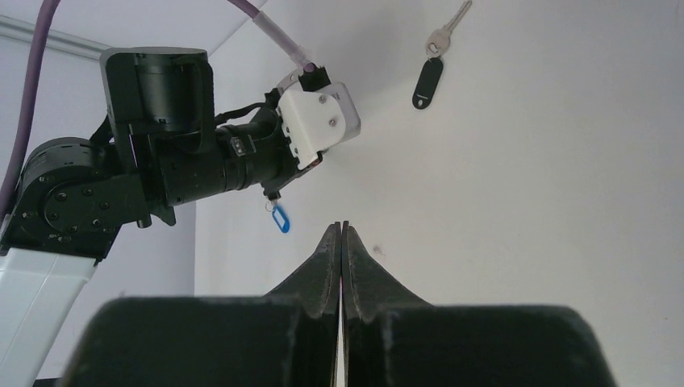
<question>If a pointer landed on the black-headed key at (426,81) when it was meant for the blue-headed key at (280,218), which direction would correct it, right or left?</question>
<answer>left</answer>
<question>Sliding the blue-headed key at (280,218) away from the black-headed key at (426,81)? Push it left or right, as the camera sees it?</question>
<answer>left</answer>
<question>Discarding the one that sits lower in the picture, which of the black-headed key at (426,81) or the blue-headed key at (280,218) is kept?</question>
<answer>the black-headed key</answer>
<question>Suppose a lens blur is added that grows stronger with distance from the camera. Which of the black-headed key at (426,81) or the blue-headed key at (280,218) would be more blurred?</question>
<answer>the blue-headed key</answer>
